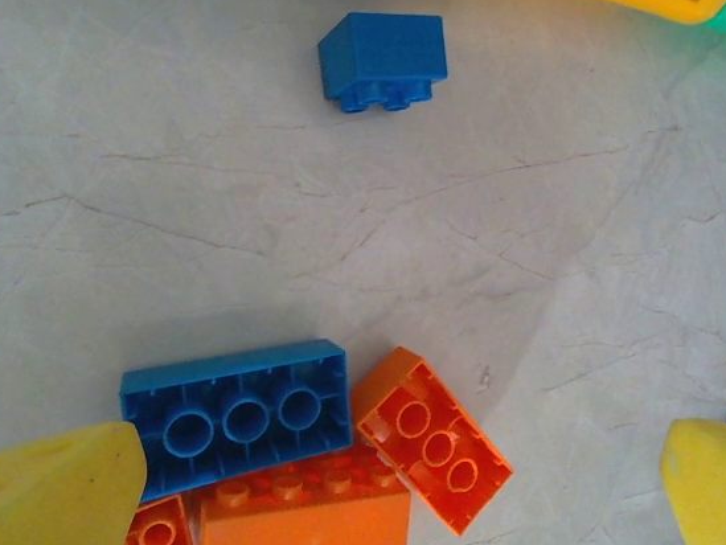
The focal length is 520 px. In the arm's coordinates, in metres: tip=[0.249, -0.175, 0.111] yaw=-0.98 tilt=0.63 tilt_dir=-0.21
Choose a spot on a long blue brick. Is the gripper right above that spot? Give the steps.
Long blue brick: pixel (236, 398)
Going straight down, the gripper lands at: (285, 361)
Gap right in the picture ~ -0.016 m
Gap up in the picture ~ -0.009 m
Picture right, in the arm's axes = (cos(yaw), sin(yaw)) = (cos(-0.98), sin(-0.98)) = (0.557, -0.830)
Picture up, in the arm's axes = (-sin(yaw), cos(yaw)) = (0.830, 0.557)
Move = gap right * picture right + gap up * picture up = -0.016 * (0.557, -0.830) + (-0.009) * (0.830, 0.557) = (-0.016, 0.008) m
Target = tip + move = (0.249, -0.175) + (-0.016, 0.008) = (0.233, -0.167) m
Distance to move = sqrt((-0.016)**2 + 0.008**2) = 0.018 m
Lined up (within 0.02 m)? 0.018 < 0.02, so yes
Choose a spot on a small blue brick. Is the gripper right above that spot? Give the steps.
Small blue brick: pixel (381, 58)
Going straight down, the gripper lands at: (285, 361)
Gap right in the picture ~ 0.025 m
Gap up in the picture ~ 0.091 m
Picture right, in the arm's axes = (cos(yaw), sin(yaw)) = (cos(-0.98), sin(-0.98)) = (0.557, -0.830)
Picture up, in the arm's axes = (-sin(yaw), cos(yaw)) = (0.830, 0.557)
Move = gap right * picture right + gap up * picture up = 0.025 * (0.557, -0.830) + 0.091 * (0.830, 0.557) = (0.089, 0.030) m
Target = tip + move = (0.249, -0.175) + (0.089, 0.030) = (0.338, -0.145) m
Distance to move = sqrt(0.089**2 + 0.030**2) = 0.094 m
Lined up (within 0.02 m)? 0.094 >= 0.02, so no
